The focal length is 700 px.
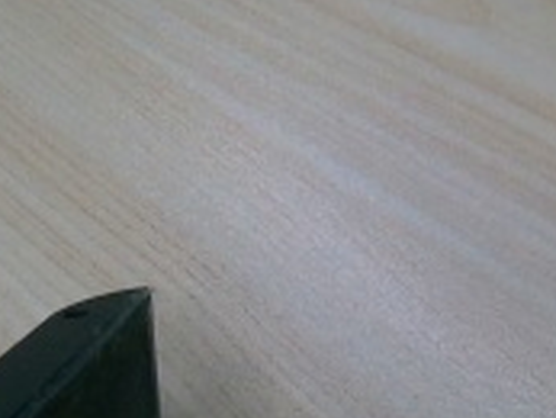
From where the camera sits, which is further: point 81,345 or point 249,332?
point 249,332

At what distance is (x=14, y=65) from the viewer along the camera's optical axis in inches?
5.84

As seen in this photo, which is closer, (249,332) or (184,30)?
(249,332)

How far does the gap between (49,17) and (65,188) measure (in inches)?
1.75

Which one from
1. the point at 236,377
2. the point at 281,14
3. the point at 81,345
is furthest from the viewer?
the point at 281,14

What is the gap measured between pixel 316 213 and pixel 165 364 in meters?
0.035

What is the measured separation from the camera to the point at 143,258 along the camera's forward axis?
0.393 feet

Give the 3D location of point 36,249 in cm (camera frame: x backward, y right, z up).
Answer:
(-12.4, -4.0, -0.7)

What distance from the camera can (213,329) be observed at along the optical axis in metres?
0.111

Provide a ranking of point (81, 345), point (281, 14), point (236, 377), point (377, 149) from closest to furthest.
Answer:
point (81, 345) → point (236, 377) → point (377, 149) → point (281, 14)

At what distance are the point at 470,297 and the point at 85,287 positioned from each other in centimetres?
6.2

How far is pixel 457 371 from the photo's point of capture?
3.98 inches

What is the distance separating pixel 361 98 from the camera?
0.437 ft

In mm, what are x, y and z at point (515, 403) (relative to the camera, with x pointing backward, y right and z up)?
(-97, 35, -29)

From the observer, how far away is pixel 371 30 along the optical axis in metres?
0.142

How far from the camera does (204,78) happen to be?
14.1 centimetres

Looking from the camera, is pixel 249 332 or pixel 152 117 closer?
pixel 249 332

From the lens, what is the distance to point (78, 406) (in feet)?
0.230

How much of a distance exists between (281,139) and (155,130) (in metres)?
0.023

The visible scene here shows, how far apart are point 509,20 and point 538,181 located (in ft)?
0.131

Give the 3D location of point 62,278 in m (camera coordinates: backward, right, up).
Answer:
(-0.120, -0.035, -0.012)

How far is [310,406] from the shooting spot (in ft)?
0.333
